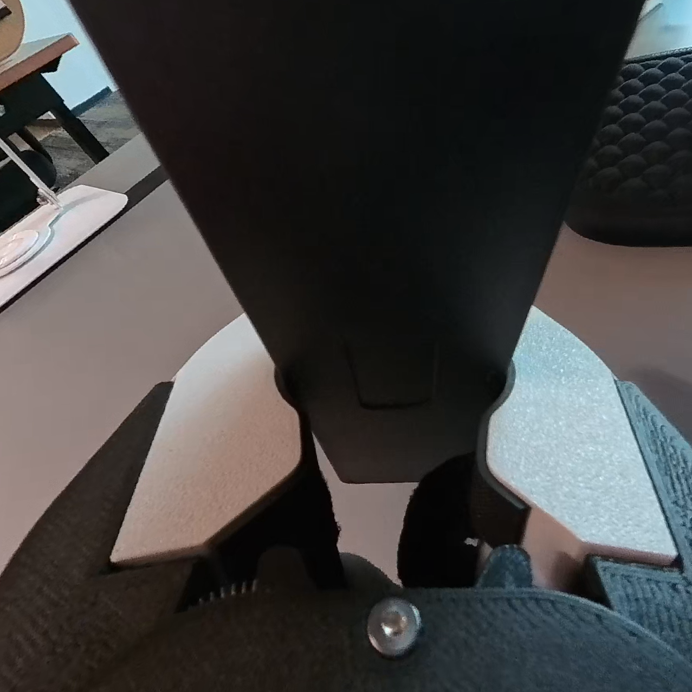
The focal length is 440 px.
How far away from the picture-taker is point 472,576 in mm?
153

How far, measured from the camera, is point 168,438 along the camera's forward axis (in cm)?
8.3

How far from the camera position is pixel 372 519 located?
0.609 feet

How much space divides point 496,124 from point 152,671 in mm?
69

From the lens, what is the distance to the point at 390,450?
0.378 feet

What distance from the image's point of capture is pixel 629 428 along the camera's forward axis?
0.074 metres

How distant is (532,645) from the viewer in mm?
47

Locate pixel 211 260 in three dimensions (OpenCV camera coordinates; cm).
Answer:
(-10.3, -6.9, 35.9)

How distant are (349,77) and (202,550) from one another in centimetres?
6.3

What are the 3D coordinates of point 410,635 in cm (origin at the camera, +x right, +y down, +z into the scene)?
(0.8, 3.3, 5.2)

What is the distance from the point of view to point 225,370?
9.7 centimetres

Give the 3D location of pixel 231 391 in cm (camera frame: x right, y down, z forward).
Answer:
(-2.2, 0.9, 9.2)

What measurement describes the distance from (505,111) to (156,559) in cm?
7.2

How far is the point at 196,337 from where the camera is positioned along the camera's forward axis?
0.307m

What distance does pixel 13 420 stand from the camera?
327mm
